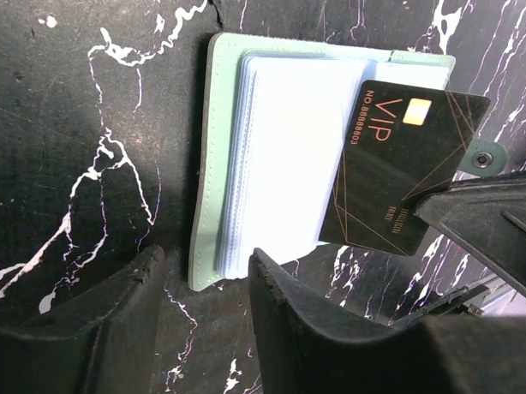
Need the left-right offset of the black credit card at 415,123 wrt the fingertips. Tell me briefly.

That's 9.3 cm right.

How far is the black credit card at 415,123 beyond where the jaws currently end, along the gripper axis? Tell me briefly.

About 5.1 cm.

